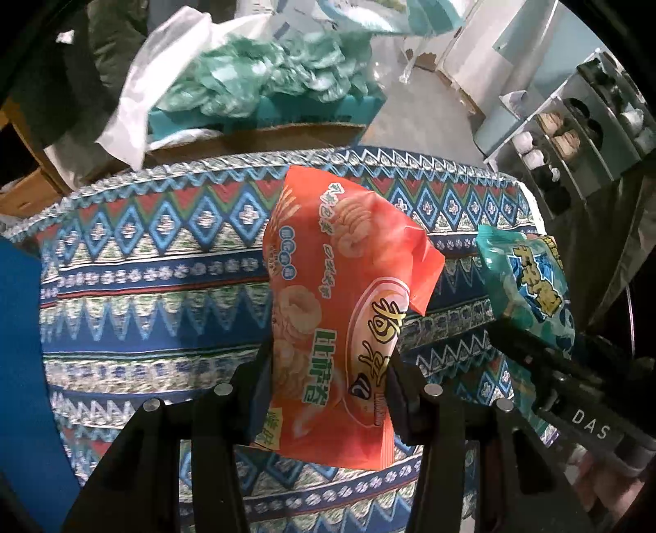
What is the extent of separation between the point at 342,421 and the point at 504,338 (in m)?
0.10

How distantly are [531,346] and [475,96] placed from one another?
1.66 metres

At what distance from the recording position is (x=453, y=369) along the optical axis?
21.1 cm

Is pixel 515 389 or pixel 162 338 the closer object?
pixel 515 389

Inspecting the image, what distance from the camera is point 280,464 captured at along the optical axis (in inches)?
6.09

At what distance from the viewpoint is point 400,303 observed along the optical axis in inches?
3.84

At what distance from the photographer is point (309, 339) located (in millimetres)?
98

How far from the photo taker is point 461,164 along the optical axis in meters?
0.26

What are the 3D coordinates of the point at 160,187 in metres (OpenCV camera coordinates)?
(-0.143, -0.077, 0.172)

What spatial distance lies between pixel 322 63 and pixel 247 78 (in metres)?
0.09

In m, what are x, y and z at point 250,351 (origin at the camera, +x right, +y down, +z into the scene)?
(-0.057, 0.056, 0.177)

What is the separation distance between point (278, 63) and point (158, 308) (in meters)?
0.29

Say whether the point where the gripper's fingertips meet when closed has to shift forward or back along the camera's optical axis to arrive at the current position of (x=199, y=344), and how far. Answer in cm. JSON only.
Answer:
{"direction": "forward", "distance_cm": 3.5}

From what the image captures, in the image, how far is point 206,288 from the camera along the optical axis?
7.00 inches

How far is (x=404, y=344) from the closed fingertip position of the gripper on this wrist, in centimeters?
10.5

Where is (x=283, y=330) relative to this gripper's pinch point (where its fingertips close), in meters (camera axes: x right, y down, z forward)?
(-0.017, -0.013, -0.032)

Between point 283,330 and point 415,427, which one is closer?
point 415,427

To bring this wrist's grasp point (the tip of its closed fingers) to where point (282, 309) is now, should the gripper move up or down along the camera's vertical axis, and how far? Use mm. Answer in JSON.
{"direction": "up", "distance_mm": 21}

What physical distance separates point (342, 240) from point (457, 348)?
0.19 m

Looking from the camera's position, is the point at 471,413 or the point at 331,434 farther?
the point at 331,434

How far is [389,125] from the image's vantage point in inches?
32.26

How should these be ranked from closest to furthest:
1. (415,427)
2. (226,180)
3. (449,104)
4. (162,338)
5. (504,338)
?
(415,427)
(504,338)
(162,338)
(226,180)
(449,104)

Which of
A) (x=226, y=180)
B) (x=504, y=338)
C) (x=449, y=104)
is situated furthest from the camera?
(x=449, y=104)

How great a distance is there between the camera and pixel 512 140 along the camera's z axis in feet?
2.36

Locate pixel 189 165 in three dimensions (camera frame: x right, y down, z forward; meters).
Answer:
(-0.121, -0.098, 0.181)

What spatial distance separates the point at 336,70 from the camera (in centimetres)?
22.8

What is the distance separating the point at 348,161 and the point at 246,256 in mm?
126
